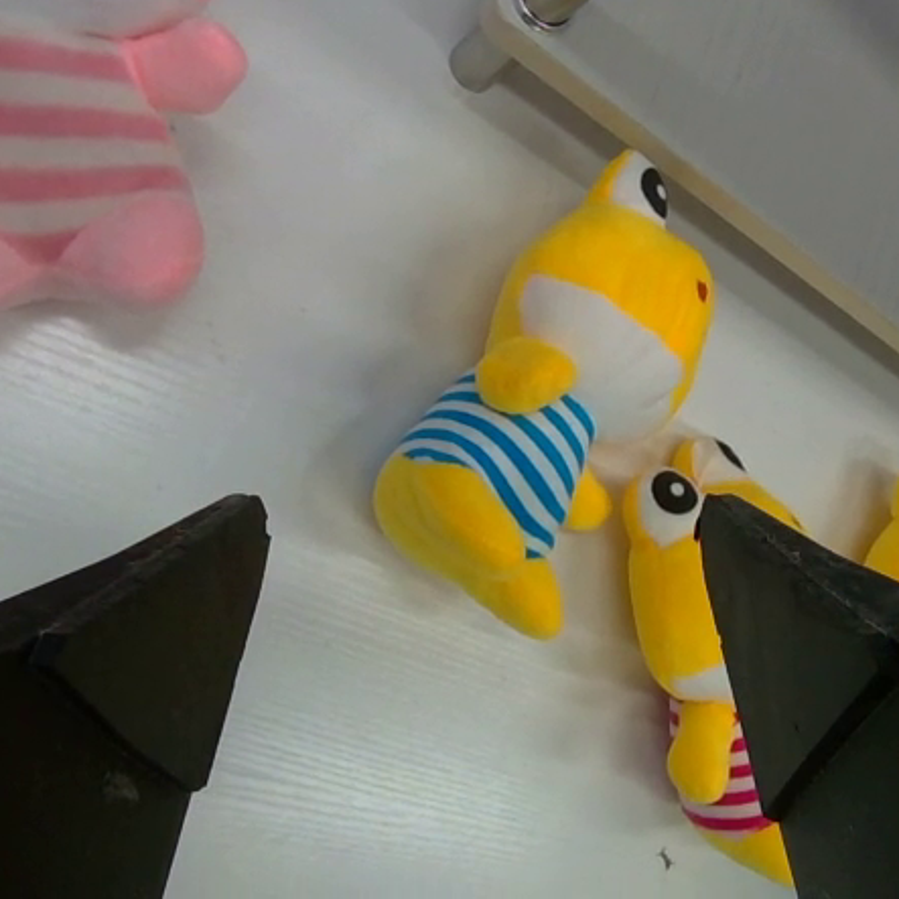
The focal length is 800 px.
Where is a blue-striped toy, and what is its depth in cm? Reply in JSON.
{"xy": [599, 325], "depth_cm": 30.6}
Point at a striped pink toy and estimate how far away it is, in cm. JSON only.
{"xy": [31, 51], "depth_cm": 22.3}
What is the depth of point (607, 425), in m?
0.33
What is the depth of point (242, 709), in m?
0.32
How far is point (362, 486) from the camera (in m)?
0.34
